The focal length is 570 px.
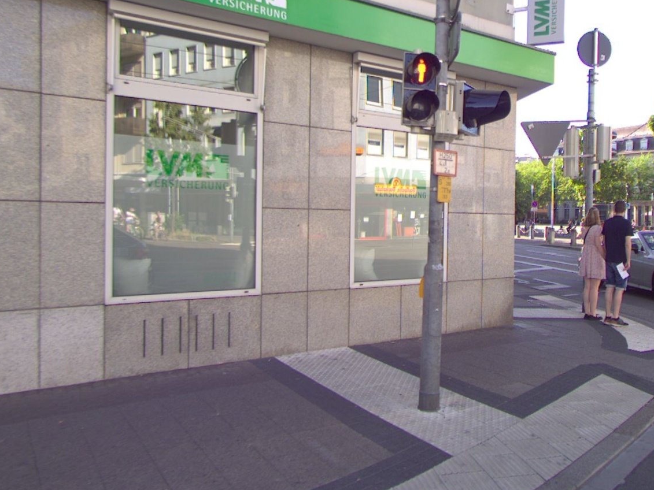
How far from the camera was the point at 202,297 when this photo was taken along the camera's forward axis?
5.73 metres

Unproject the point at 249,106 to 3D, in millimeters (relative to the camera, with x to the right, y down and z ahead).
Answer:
(-773, -1356, 5895)

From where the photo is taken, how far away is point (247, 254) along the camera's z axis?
5995 mm

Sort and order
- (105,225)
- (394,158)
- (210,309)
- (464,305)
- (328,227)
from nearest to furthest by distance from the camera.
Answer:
(105,225) → (210,309) → (328,227) → (394,158) → (464,305)

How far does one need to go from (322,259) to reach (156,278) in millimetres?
1748

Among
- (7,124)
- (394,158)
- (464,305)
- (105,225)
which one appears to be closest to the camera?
(7,124)

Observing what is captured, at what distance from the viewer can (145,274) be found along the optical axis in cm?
551

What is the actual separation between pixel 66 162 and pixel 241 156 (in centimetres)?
157

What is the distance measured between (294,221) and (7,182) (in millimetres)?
2582

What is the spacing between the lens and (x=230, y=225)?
19.3ft

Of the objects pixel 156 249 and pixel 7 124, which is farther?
pixel 156 249

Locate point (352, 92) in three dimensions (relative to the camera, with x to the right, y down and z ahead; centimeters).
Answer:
(29, -166, 647)

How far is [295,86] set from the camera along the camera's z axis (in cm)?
614

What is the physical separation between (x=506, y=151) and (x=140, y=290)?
5027mm

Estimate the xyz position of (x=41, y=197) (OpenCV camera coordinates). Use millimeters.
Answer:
(-2359, -390, 5047)

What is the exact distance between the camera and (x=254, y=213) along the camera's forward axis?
6.01 metres

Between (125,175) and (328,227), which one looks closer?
(125,175)

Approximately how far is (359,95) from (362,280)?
80.6 inches

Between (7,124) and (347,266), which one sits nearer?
(7,124)

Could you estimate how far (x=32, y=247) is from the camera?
198 inches

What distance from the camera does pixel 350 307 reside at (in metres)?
6.58

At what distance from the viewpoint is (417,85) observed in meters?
4.33

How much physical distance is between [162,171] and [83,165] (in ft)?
2.15
